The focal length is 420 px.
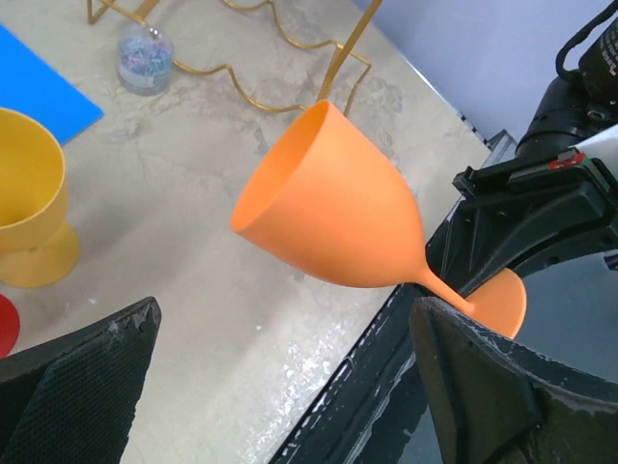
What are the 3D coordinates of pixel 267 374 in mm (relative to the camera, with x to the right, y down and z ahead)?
(-43, 149, 434)

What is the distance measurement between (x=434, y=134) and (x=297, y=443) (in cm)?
50.9

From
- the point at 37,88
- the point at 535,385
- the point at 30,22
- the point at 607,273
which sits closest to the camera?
the point at 535,385

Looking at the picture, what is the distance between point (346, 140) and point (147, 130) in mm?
357

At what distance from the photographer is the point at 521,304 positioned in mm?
248

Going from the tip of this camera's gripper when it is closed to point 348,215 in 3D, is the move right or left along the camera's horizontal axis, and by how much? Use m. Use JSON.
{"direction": "right", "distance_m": 0.023}

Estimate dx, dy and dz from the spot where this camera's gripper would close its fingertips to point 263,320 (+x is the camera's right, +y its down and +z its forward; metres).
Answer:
(-0.045, 0.070, 0.305)

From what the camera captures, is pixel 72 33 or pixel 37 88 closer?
pixel 37 88

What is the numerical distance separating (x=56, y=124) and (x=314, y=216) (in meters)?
0.379

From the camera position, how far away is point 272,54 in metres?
0.601

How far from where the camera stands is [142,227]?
437 millimetres

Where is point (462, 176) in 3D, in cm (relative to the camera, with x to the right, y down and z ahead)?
(11.2, -4.1, 30.3)

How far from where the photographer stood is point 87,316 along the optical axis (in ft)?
1.267

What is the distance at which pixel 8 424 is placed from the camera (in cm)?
7.3

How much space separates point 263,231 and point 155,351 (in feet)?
0.874

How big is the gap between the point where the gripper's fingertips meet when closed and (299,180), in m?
0.058

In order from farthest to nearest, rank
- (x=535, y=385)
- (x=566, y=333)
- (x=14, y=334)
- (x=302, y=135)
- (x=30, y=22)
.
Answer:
(x=566, y=333), (x=30, y=22), (x=14, y=334), (x=302, y=135), (x=535, y=385)

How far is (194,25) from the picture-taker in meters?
0.562

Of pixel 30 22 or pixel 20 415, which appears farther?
pixel 30 22

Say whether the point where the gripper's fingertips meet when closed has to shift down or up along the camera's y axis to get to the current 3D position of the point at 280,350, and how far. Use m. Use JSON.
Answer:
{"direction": "down", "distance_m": 0.102}

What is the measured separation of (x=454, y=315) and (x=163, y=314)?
1.153ft

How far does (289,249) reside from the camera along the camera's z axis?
0.666 ft

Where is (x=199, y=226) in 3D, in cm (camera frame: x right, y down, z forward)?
(-12.2, -0.6, 46.3)

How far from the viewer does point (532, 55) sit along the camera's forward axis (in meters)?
0.655

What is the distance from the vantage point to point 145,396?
38.2 cm

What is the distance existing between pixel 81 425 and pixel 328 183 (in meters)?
0.127

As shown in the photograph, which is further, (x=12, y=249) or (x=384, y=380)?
(x=384, y=380)
